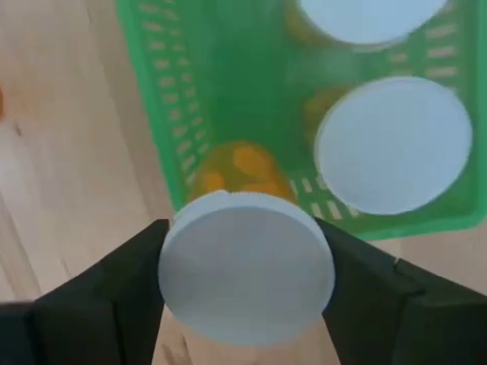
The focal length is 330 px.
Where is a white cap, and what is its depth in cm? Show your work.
Position in the image: (247, 264)
Edge pixels: (163, 247), (331, 290)
Apparent size = √((331 - 163)² + (290 - 247)²) = 173 px
Actual size ≈ 4.2 cm
Depth = focal length × actual size / apparent size = 330 × 4.2 / 173 = 8.0 cm
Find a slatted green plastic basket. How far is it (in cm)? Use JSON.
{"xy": [228, 74], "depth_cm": 16.7}
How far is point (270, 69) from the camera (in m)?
0.163
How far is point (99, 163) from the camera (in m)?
0.194
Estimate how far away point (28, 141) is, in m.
0.197
